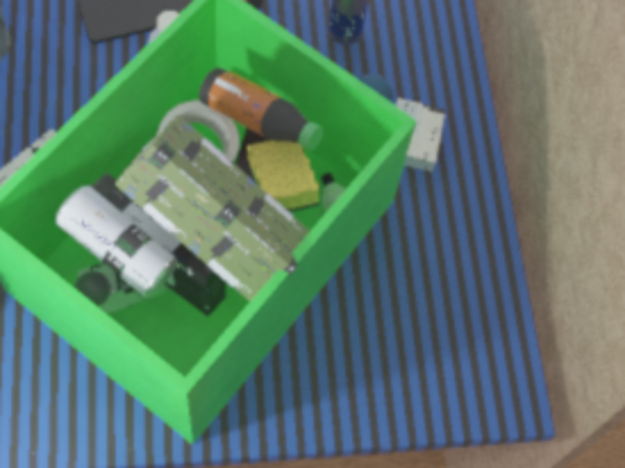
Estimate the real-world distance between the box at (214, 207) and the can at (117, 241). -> 0.4ft
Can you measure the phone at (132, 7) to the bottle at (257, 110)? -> 1.2ft
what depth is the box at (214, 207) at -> 3.8ft
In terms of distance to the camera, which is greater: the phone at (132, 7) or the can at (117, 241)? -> the phone
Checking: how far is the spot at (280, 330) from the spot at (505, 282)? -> 1.0ft
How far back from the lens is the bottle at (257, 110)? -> 4.3ft
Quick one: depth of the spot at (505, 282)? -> 4.7ft
